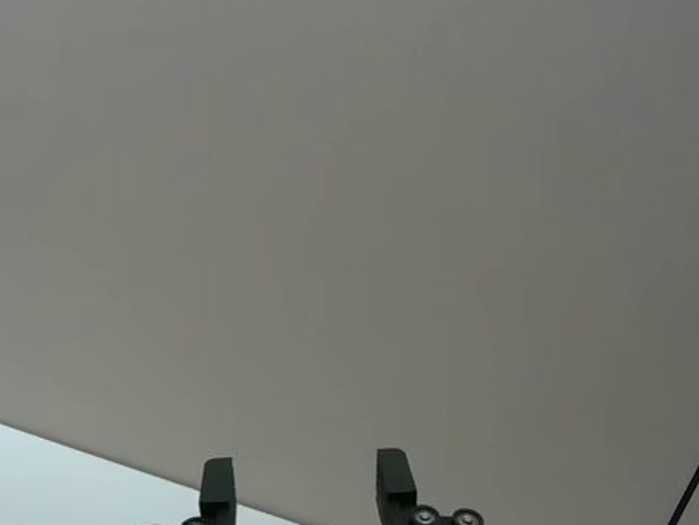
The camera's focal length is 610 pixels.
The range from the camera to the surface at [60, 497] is 13.7 in.
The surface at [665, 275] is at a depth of 12.5 in.
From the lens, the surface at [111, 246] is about 14.2 in away.
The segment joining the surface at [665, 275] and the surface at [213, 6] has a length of 10.5 in.
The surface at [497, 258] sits 12.9 in from the camera.
